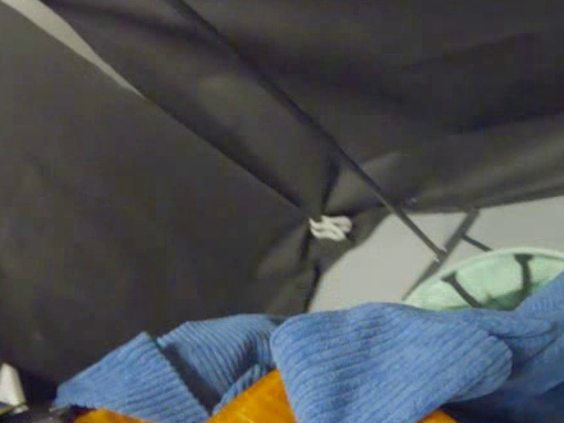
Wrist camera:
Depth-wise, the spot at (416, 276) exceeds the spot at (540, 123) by thirty-two centimetres.
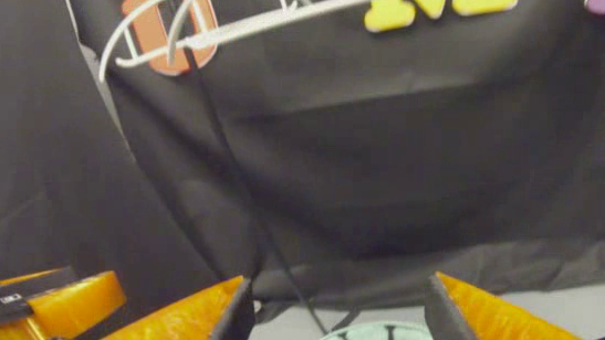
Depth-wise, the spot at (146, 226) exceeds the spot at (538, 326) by ninety-six centimetres.
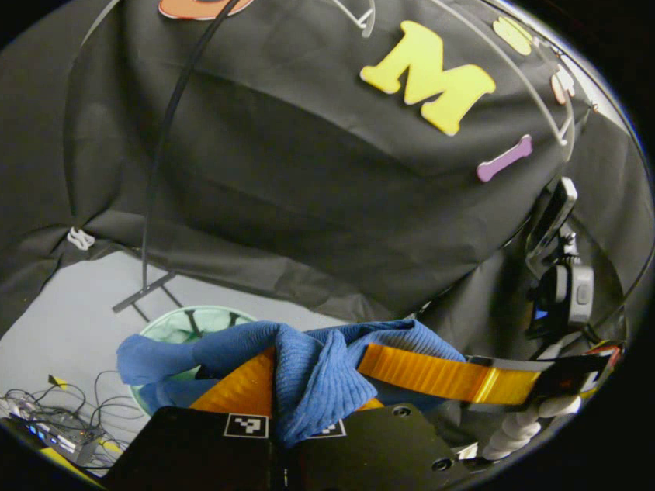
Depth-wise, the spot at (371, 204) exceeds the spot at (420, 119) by nineteen centimetres.
